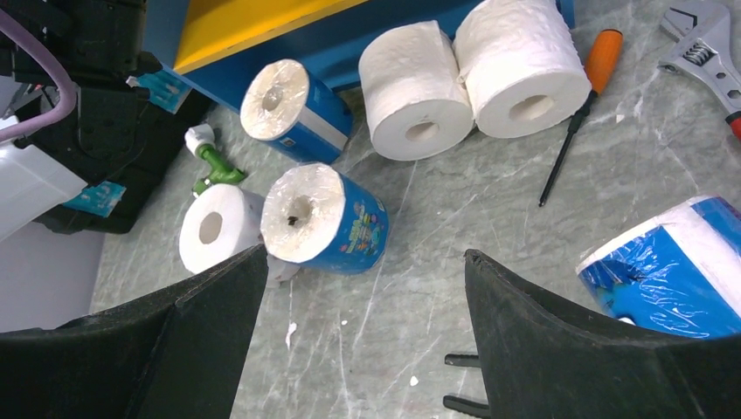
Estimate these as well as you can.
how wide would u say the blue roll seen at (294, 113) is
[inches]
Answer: Maybe 3.9 in.
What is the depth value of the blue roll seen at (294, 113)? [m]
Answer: Estimated at 0.440 m.
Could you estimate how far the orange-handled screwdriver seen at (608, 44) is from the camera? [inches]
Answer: Roughly 14.4 in.
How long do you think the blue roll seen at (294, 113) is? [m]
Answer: Around 0.143 m, longest side.
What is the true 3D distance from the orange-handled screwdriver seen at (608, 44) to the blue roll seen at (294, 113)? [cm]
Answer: Estimated: 33.4 cm.
